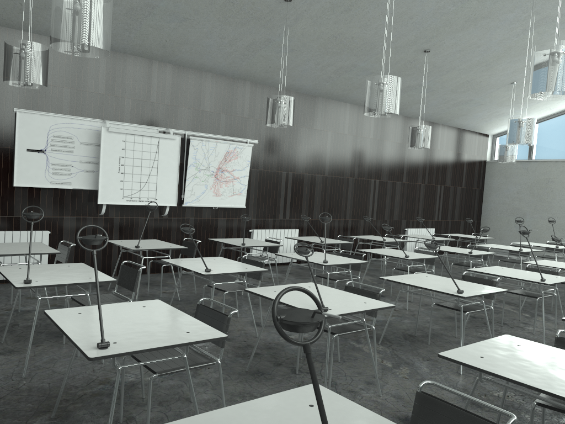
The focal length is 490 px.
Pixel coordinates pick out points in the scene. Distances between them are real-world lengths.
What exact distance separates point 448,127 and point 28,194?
9.62 metres

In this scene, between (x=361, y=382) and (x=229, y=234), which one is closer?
(x=361, y=382)

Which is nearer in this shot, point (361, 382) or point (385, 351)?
point (361, 382)

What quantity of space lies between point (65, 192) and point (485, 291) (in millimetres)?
5421

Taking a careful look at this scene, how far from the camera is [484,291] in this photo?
165 inches

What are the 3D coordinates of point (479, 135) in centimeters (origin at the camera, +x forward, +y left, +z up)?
(1306, -525, 204)

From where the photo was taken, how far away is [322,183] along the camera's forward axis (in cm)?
966

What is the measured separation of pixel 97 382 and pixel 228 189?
502 cm

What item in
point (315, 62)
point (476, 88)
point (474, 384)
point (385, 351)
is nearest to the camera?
point (474, 384)

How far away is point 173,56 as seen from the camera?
734 centimetres

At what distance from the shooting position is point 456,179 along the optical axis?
12.6 metres

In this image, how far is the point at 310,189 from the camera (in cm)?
948

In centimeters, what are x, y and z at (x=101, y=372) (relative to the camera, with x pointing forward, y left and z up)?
(363, 134, -119)

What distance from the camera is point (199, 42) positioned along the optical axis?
708cm

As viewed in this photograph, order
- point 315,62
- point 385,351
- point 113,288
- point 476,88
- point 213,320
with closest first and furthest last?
point 213,320, point 385,351, point 113,288, point 315,62, point 476,88

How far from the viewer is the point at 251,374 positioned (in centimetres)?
377

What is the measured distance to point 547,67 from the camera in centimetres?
358

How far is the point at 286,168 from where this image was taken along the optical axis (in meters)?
9.07

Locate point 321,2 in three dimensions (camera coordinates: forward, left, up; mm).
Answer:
(6500, -524, 2782)

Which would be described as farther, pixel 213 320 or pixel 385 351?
pixel 385 351

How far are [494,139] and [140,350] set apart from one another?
13198 mm

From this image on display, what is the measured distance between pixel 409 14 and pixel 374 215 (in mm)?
4684

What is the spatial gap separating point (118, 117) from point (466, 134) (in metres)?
9.10
